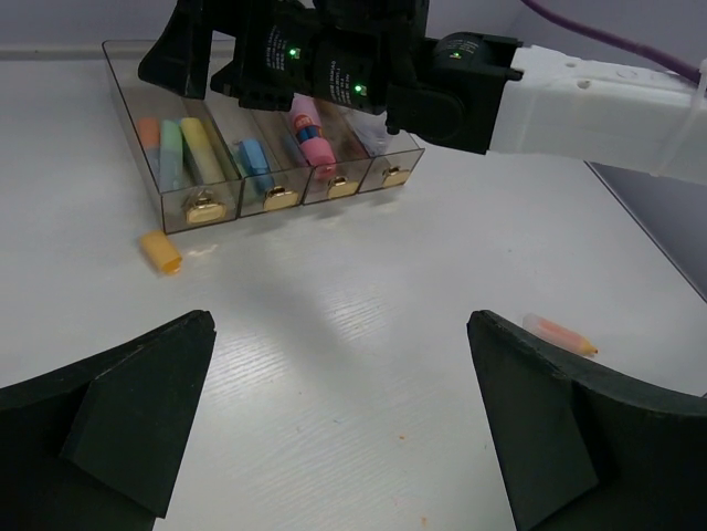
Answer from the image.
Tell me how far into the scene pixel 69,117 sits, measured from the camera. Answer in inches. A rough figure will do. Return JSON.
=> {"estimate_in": 18}
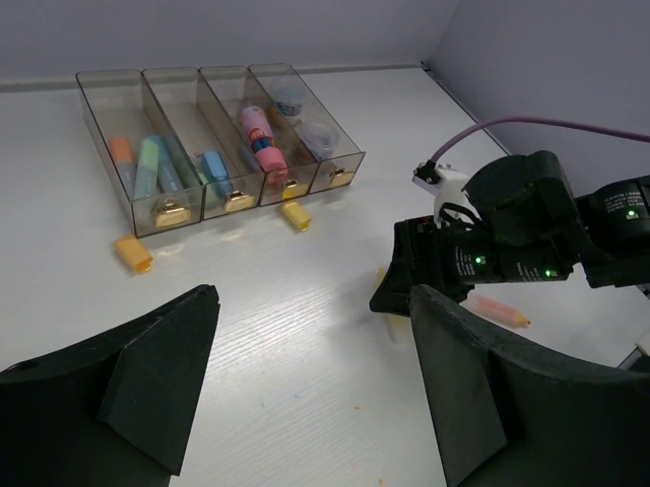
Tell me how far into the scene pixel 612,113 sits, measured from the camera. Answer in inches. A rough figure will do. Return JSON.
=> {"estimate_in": 27}
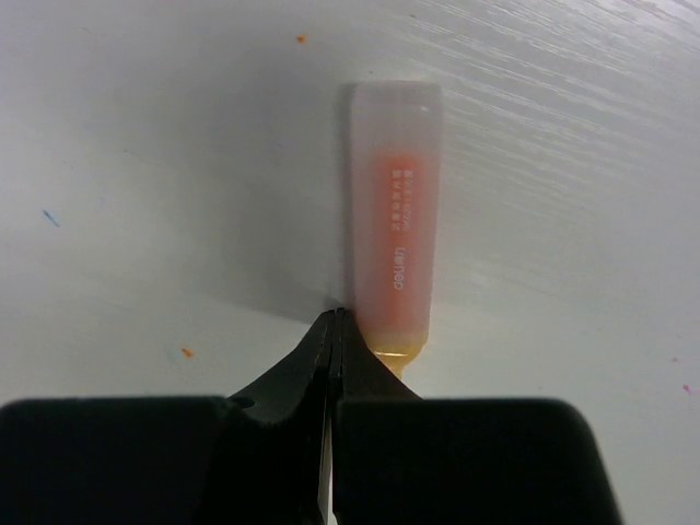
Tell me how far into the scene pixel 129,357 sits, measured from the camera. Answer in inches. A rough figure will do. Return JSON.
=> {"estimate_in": 7}
